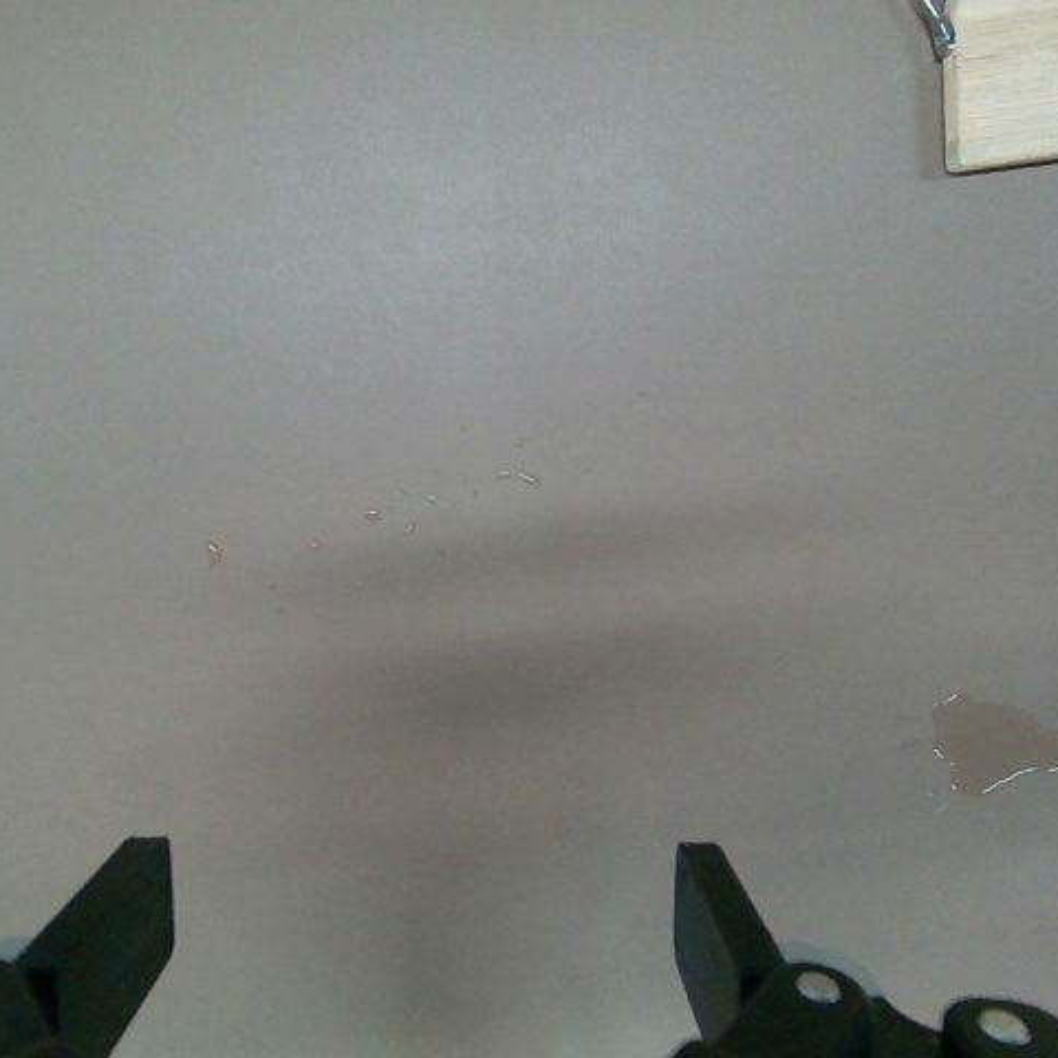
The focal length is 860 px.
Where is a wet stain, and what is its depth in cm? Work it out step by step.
Location: (990, 743)
Endpoints: (996, 791), (1014, 707)
Apparent size = √((1014 - 996)² + (791 - 707)²) = 86 px
Real size ≈ 5.9 cm
Depth = focal length × real size / apparent size = 860 × 5.9 / 86 = 59.0 cm
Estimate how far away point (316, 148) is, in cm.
48.5
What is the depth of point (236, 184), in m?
0.490
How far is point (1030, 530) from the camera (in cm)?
52.1
